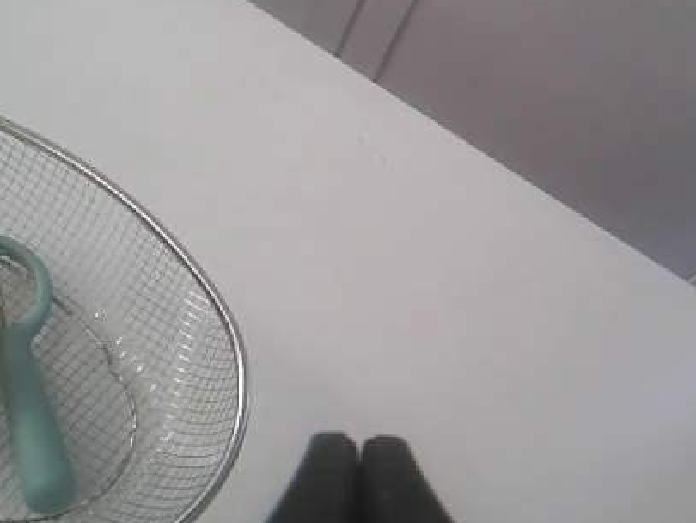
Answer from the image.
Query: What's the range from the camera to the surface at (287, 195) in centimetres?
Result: 61.1 cm
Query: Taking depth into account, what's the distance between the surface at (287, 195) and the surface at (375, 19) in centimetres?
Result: 62.8 cm
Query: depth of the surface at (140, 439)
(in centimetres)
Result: 45.8 cm
